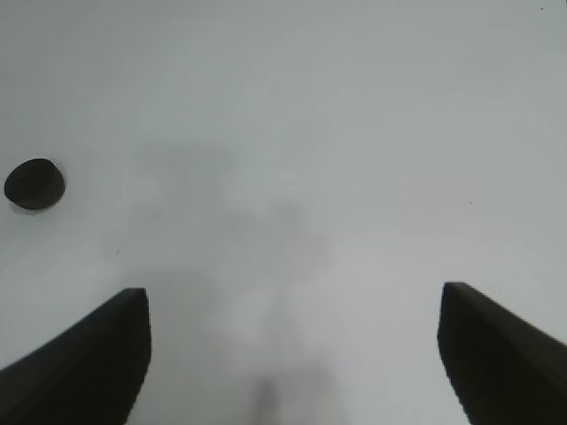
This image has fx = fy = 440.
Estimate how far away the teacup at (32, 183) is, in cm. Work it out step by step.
Actual size ≈ 4.6 cm
Opposite edges: (17, 167), (54, 205)
Apparent size = √((54 - 17)² + (205 - 167)²) = 53 px
Distance from the camera = focal length · actual size / apparent size = 440 · 4.6 / 53 = 38.2 cm
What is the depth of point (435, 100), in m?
0.440
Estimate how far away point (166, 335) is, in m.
0.337
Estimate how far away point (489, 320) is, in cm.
9.5
